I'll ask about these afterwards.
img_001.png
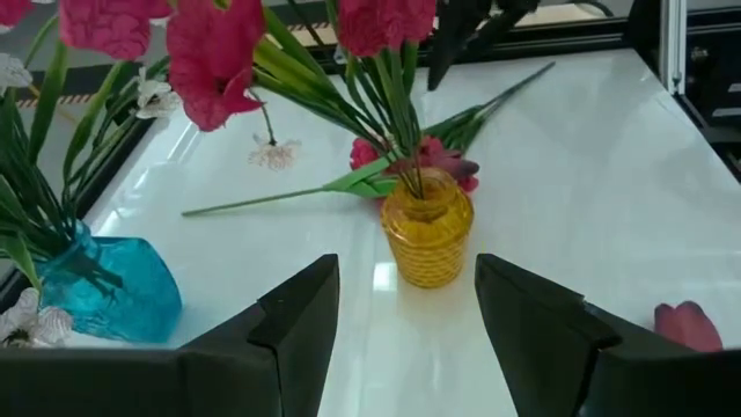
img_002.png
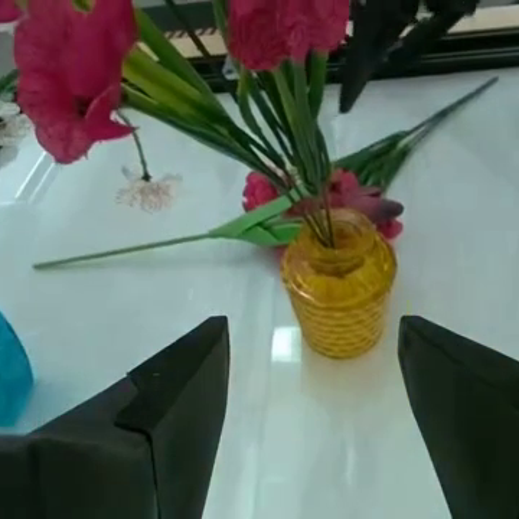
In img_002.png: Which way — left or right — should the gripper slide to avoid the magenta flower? right
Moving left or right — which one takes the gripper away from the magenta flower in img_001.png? right
